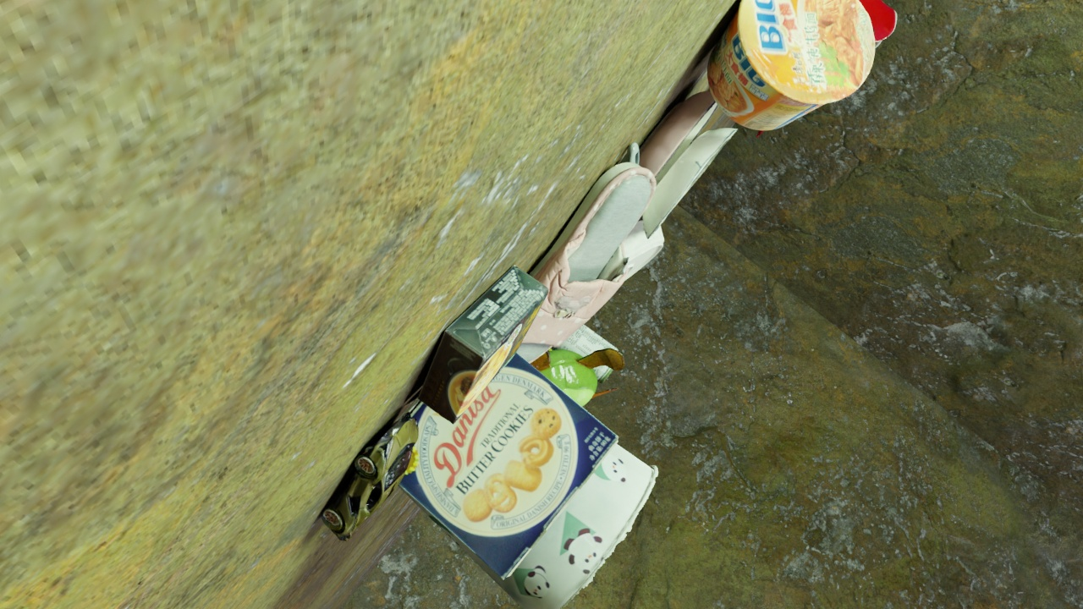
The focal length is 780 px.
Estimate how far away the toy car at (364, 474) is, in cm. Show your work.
Edges: (416, 422), (328, 528)
Real size parallel to the image plane ≈ 13.0 cm
Size in pixels = √((416 - 328)² + (528 - 422)²) = 138 px
Distance from the camera = focal length · real size / size in pixels = 780 · 13.0 / 138 = 73.5 cm
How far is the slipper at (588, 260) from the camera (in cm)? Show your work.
Edges: (651, 172), (522, 357)
Real size parallel to the image plane ≈ 24.5 cm
Size in pixels = √((651 - 522)² + (357 - 172)²) = 226 px
Distance from the camera = focal length · real size / size in pixels = 780 · 24.5 / 226 = 84.6 cm
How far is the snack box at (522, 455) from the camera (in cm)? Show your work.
Edges: (552, 382), (438, 523)
Real size parallel to the image plane ≈ 18.6 cm
Size in pixels = √((552 - 438)² + (523 - 382)²) = 181 px
Distance from the camera = focal length · real size / size in pixels = 780 · 18.6 / 181 = 80.2 cm
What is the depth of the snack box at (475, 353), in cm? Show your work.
Edges: (534, 278), (425, 404)
Real size parallel to the image plane ≈ 15.2 cm
Size in pixels = √((534 - 425)² + (404 - 278)²) = 167 px
Distance from the camera = focal length · real size / size in pixels = 780 · 15.2 / 167 = 71.0 cm
